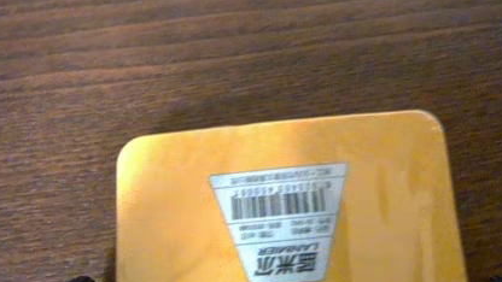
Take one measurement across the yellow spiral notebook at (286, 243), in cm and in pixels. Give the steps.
True size ~ 7.9 cm
Edges: (117, 246), (458, 241)
Size in pixels = sqrt((458 - 117)**2 + (246 - 241)**2) = 341 px
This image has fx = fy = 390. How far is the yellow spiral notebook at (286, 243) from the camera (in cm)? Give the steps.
Distance = focal length * true size / size in pixels = 390 * 7.9 / 341 = 9.0 cm
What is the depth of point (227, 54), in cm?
11.3
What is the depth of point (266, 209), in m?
0.09
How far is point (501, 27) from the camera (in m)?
0.11
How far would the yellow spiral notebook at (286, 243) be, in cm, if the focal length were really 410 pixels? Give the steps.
Distance = focal length * true size / size in pixels = 410 * 7.9 / 341 = 9.5 cm
